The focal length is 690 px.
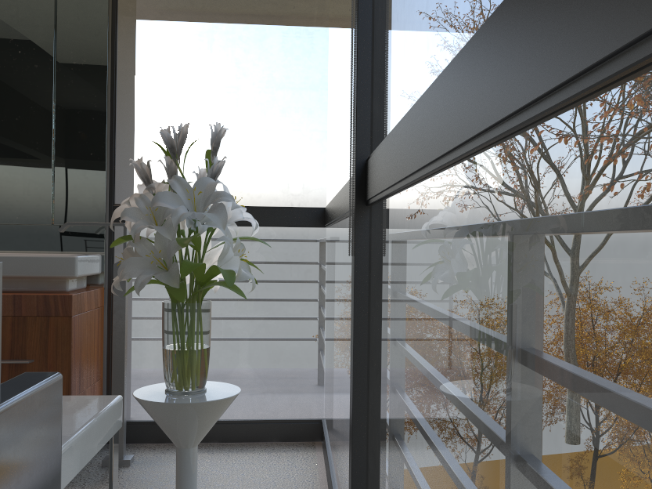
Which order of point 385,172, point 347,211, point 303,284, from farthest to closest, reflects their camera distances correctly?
point 303,284, point 347,211, point 385,172

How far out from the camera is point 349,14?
4.01 meters

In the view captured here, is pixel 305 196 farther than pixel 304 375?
No

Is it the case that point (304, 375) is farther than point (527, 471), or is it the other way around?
point (304, 375)

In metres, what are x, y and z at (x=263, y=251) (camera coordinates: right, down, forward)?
(-0.50, 0.05, 5.61)

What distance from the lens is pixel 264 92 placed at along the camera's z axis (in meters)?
5.68

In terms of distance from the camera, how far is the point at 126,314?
2.89 m

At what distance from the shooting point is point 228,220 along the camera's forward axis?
2096 mm

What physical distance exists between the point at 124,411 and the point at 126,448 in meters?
0.31

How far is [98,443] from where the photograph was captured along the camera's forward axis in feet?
5.38

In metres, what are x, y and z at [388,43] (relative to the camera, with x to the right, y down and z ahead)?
(0.25, -0.80, 2.75)

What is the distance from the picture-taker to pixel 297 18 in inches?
363

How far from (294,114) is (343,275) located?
3357mm

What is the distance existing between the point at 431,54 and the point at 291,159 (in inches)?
162

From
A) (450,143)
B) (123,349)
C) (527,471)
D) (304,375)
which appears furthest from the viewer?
(304,375)

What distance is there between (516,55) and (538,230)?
2579mm

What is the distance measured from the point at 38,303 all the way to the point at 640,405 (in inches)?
95.4

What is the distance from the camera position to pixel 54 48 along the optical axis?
3128 millimetres

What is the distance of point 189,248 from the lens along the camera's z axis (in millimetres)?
2229

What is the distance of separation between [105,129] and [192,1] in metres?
6.00

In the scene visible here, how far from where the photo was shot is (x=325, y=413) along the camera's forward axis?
457 centimetres

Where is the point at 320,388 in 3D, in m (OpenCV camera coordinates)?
(-0.07, 1.80, 8.70)

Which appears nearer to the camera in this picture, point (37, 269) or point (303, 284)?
point (37, 269)
